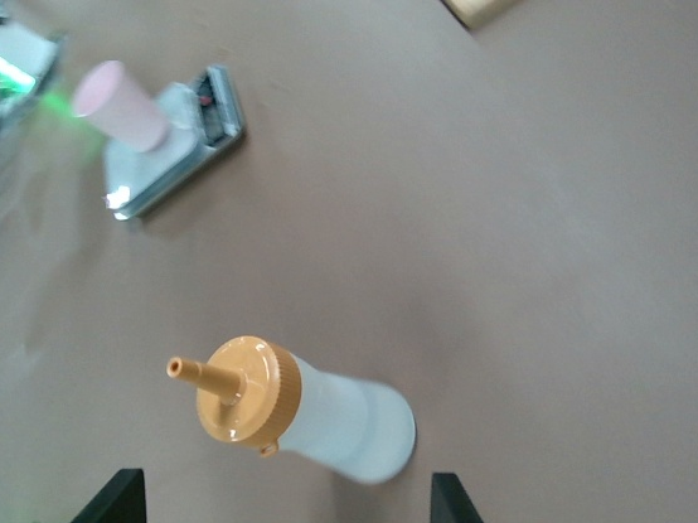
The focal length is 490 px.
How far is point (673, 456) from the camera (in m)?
0.265
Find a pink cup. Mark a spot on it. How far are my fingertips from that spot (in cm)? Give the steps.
Where the fingertips would meet: pixel (292, 481), depth ≈ 16.4 cm
Pink cup: pixel (110, 97), depth ≈ 52.1 cm
Forward = object depth - fingertip depth = 52.1 - 16.4 = 35.7 cm
Right of the fingertips ≈ -22.0 cm
Down from the fingertips ≈ -28.3 cm
Distance = sqrt(forward^2 + right^2 + down^2) = sqrt(35.7^2 + (-22.0)^2 + (-28.3)^2) = 50.6 cm
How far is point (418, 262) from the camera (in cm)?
39.1
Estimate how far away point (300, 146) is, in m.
0.516
